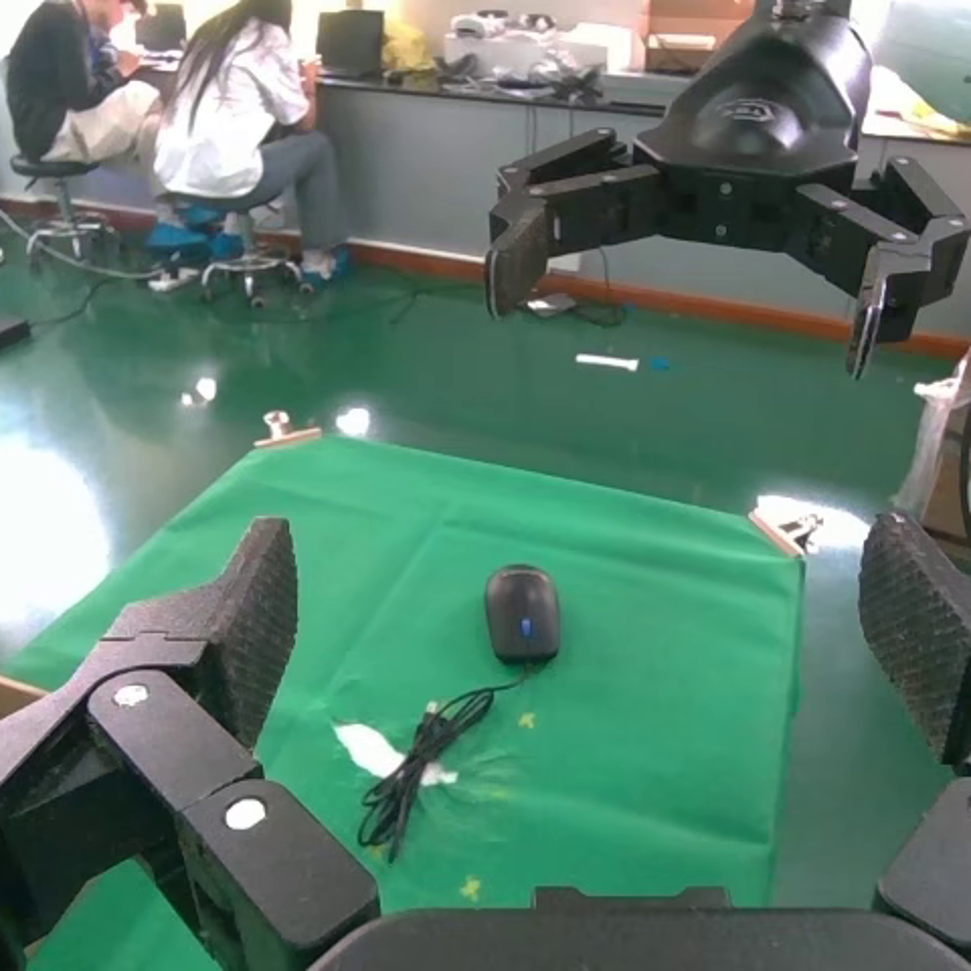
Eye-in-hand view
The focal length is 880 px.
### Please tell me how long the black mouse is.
~8.1 cm

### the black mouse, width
~5.6 cm

